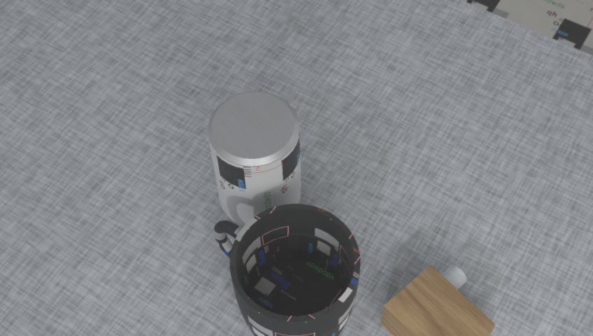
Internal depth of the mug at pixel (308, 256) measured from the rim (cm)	8 centimeters
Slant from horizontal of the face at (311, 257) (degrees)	81 degrees
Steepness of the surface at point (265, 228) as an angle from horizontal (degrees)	89 degrees
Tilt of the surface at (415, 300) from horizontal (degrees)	0 degrees
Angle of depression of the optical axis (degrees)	57 degrees
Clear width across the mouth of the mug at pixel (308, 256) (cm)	9 centimeters
